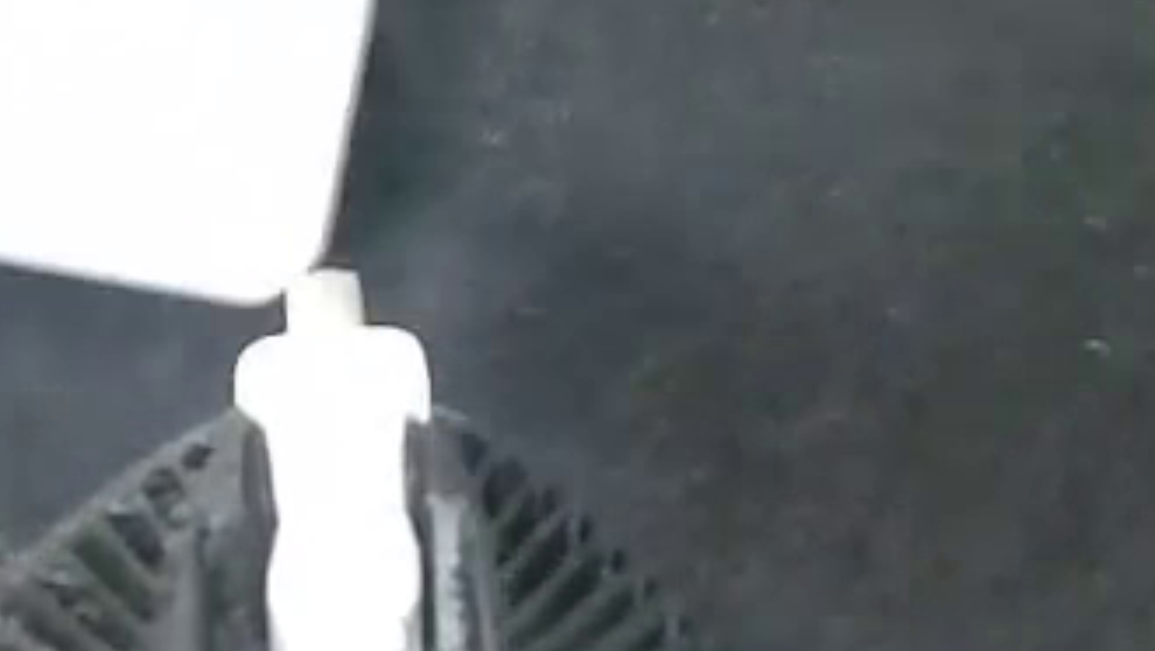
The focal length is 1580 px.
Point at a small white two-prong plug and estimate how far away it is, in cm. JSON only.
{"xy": [330, 593], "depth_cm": 11.8}
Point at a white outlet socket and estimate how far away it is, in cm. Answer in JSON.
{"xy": [40, 85], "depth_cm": 13.3}
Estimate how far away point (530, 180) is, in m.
0.156
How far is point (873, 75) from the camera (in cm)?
15.5
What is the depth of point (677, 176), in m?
0.156
